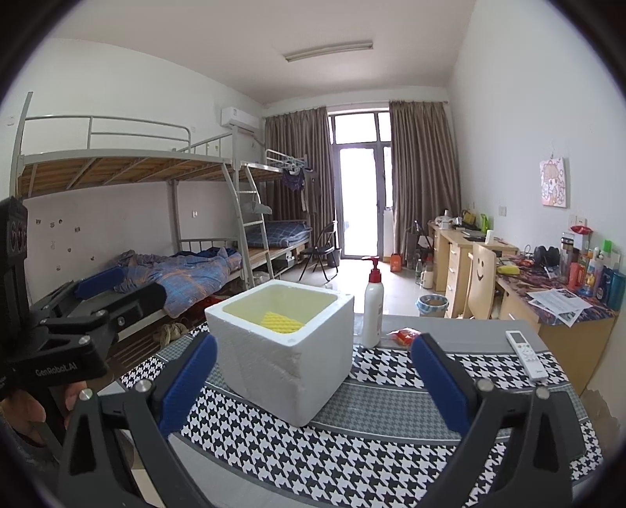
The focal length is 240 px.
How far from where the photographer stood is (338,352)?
36.0 centimetres

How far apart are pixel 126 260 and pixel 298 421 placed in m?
2.219

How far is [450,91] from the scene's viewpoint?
2.582 meters

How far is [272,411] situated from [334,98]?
4.548m

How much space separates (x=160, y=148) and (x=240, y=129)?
1706mm

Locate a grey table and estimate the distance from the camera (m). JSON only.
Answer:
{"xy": [462, 332], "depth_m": 0.505}

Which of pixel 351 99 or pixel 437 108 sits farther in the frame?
pixel 351 99

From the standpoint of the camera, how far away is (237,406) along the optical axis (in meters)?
0.343

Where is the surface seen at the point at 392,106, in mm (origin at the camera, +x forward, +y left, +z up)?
(3185, -1319, 2660)

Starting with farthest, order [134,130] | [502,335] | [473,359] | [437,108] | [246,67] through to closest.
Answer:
[437,108] → [246,67] → [134,130] → [502,335] → [473,359]

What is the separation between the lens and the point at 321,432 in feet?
0.957

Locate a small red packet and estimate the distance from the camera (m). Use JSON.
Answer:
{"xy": [405, 337], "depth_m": 0.490}

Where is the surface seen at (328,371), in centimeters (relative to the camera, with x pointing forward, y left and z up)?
(33.7, -2.3, -15.8)

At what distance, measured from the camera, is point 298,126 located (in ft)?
12.426

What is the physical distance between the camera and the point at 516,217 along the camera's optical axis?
1438mm

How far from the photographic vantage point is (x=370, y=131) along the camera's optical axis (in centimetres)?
361.1

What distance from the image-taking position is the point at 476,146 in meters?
2.173

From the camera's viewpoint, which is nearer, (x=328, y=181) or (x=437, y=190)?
(x=437, y=190)

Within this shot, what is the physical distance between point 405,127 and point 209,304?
3.766 m
